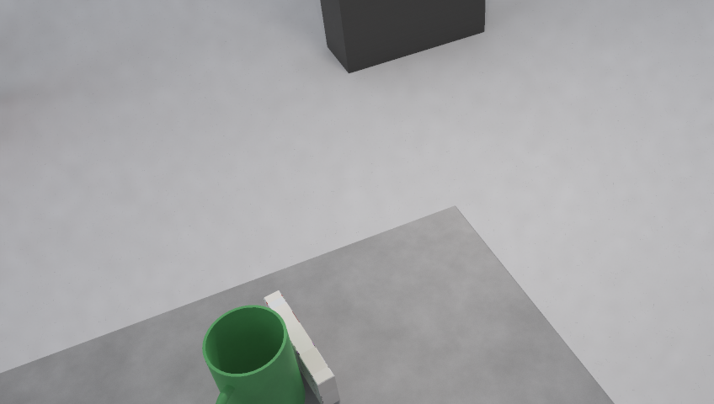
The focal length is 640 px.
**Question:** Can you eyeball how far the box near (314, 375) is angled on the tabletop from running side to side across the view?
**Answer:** ~60 deg.

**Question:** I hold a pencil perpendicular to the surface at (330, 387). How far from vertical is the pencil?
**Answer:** ~90 deg.

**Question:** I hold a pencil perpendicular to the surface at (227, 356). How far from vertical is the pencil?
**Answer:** ~90 deg.

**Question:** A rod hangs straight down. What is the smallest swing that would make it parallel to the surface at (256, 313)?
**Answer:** ~0 deg.

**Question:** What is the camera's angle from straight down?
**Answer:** ~48 deg.

